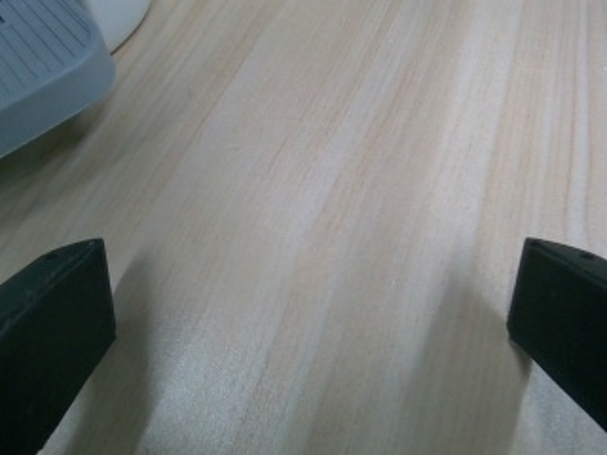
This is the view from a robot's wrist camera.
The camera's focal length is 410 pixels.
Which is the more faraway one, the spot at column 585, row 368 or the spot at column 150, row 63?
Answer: The spot at column 150, row 63.
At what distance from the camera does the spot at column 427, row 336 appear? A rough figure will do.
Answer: 4 inches.
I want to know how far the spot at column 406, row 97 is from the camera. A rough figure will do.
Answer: 5 inches.
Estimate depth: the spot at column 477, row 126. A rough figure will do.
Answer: 5 inches.
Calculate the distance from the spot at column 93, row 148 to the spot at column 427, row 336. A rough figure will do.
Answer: 4 inches.
